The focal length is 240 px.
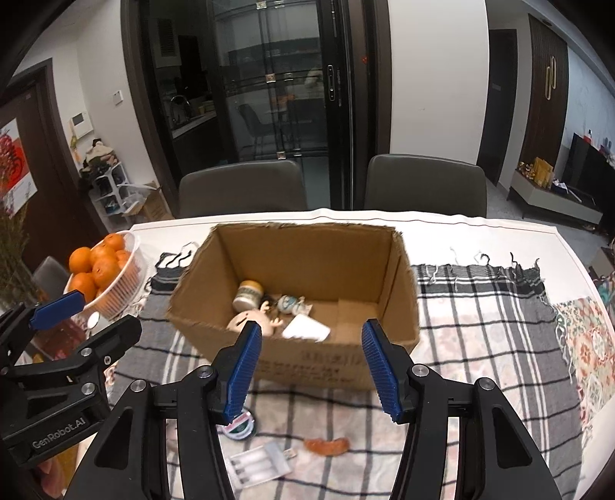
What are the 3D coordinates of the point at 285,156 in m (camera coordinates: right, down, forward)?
(-0.161, -0.691, 1.401)

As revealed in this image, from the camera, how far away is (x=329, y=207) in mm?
1666

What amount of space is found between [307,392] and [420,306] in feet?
0.733

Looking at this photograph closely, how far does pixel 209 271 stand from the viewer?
28.2 cm

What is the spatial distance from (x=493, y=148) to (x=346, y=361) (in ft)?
10.725

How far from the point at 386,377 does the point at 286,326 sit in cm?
26.8

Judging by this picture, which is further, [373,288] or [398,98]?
[398,98]

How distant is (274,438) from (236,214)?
522 millimetres

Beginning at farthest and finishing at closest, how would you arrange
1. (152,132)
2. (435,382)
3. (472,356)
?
(152,132) → (472,356) → (435,382)

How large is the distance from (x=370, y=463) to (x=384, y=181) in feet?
1.931

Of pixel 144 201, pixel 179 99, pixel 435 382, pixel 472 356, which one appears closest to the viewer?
pixel 435 382

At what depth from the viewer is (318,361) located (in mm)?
198

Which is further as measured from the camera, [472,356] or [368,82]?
[368,82]

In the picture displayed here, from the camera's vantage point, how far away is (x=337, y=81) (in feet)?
3.323

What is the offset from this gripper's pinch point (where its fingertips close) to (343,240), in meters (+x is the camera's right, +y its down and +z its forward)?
(0.038, -0.066, 0.153)

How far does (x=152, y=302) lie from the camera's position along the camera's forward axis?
401mm

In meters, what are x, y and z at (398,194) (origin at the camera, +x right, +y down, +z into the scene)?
(0.226, -0.182, 0.569)

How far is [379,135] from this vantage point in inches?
44.24

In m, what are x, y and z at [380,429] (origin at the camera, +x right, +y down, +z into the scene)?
(0.086, 0.204, 0.233)

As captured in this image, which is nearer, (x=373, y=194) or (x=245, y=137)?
(x=373, y=194)

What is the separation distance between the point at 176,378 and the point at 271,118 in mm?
1392

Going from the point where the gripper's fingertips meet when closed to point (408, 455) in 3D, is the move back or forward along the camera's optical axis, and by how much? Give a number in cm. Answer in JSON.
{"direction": "back", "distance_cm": 8.2}

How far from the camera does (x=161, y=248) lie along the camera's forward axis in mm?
526

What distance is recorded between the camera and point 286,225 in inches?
11.06

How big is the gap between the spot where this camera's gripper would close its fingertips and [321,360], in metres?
0.081

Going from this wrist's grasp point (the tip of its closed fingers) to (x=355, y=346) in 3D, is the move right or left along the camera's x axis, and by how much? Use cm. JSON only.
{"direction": "right", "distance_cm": 3.2}

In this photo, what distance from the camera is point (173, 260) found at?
1.598 ft
